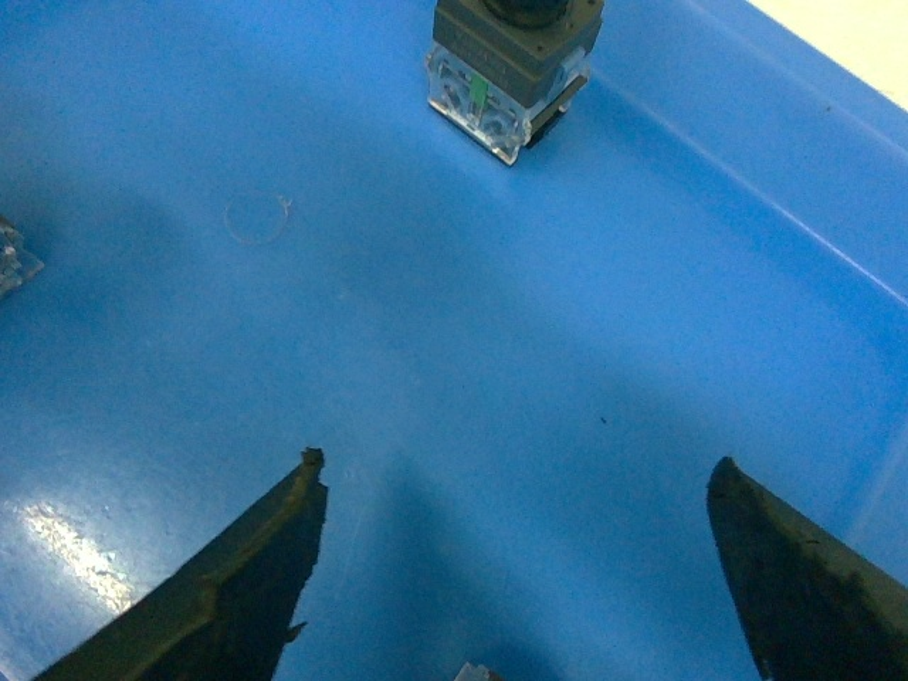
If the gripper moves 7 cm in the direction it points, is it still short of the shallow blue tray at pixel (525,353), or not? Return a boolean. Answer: false
